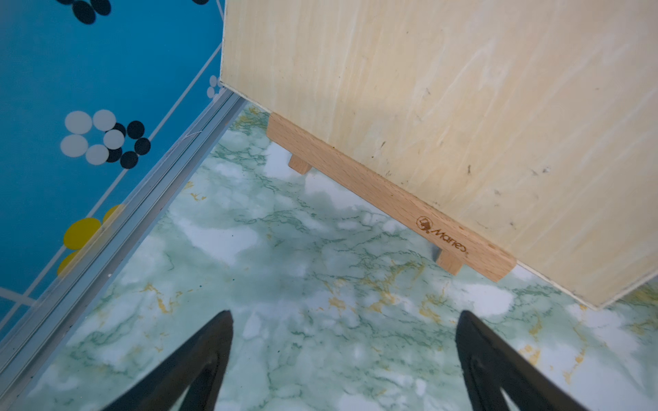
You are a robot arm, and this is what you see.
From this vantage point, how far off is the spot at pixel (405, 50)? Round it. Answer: Roughly 13 cm from the viewpoint.
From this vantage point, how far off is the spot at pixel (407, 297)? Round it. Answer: Roughly 18 cm from the viewpoint.
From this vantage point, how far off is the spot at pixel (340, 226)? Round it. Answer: Roughly 20 cm from the viewpoint.
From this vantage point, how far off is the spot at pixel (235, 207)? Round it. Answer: Roughly 20 cm from the viewpoint.
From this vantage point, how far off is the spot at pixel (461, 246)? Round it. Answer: Roughly 15 cm from the viewpoint.
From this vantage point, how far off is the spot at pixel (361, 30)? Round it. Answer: Roughly 14 cm from the viewpoint.
